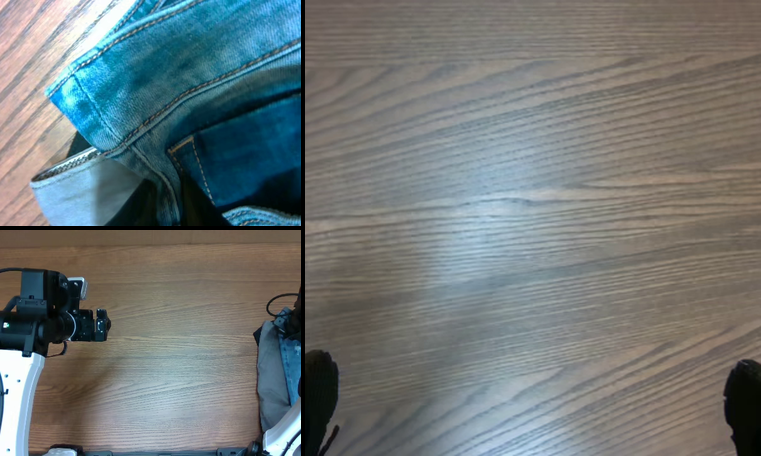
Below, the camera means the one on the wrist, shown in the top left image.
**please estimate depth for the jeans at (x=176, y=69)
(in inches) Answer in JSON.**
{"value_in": 3.7}

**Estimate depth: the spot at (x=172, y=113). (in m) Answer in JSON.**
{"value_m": 0.096}

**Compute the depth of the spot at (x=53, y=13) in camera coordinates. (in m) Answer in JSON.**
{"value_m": 0.103}

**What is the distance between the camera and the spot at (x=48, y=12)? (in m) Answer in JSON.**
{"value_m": 0.104}

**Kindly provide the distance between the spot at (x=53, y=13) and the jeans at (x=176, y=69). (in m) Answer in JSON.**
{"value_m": 0.067}

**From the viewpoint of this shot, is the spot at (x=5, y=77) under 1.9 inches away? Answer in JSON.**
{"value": false}

